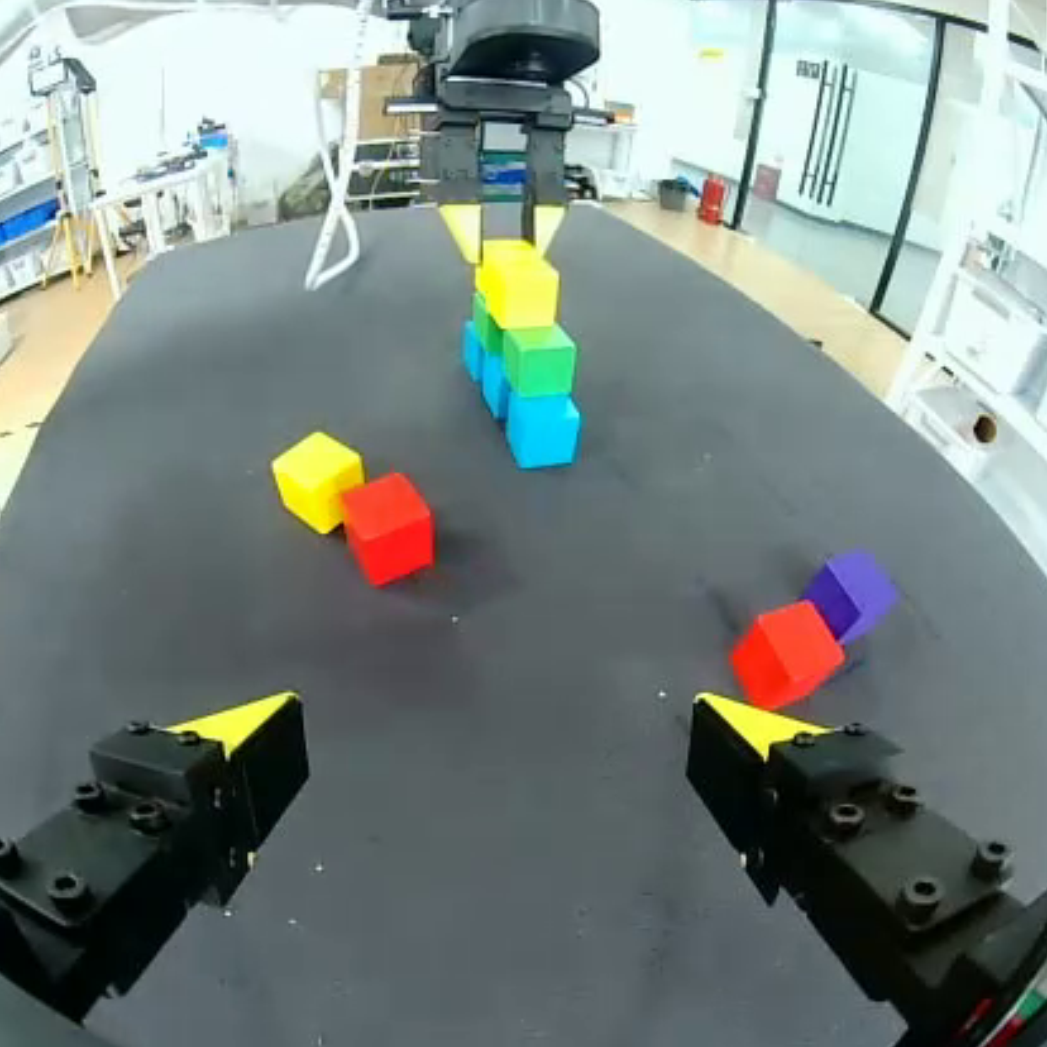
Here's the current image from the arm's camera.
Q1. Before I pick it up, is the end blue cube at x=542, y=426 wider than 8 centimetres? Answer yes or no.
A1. no

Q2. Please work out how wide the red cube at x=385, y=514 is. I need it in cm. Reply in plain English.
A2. Side to side, the width of the red cube at x=385, y=514 is about 3.4 centimetres.

